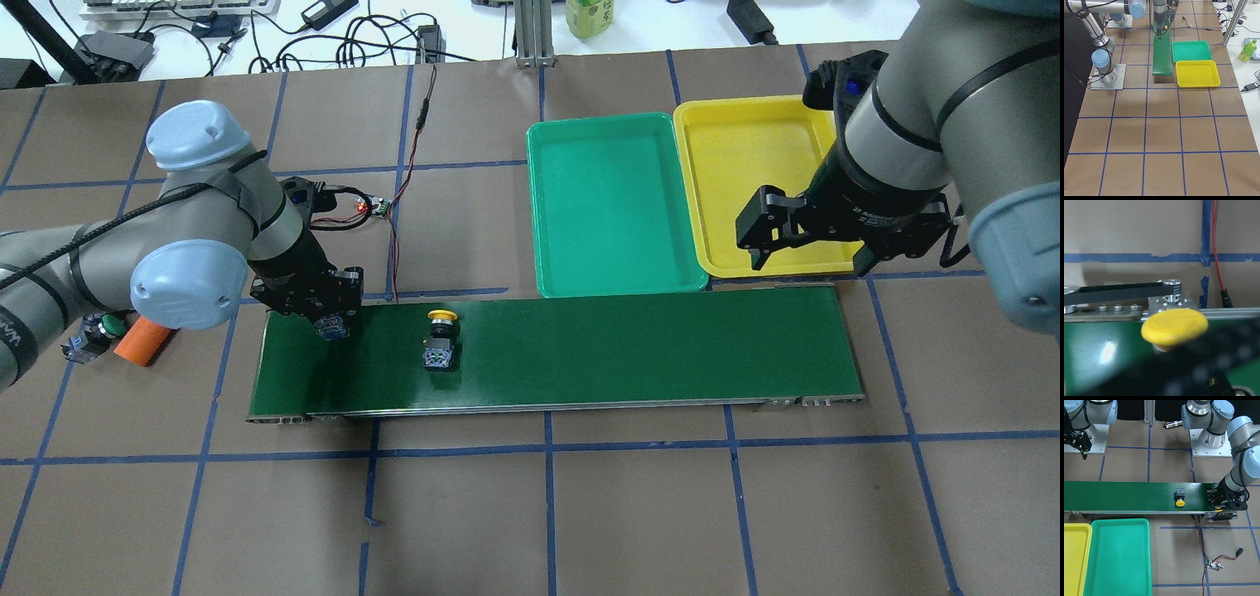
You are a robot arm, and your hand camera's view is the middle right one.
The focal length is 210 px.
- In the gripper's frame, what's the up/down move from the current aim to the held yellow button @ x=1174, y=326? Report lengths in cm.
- 3.9 centimetres up
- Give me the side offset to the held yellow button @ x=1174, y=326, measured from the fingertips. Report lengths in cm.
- 0.6 centimetres left
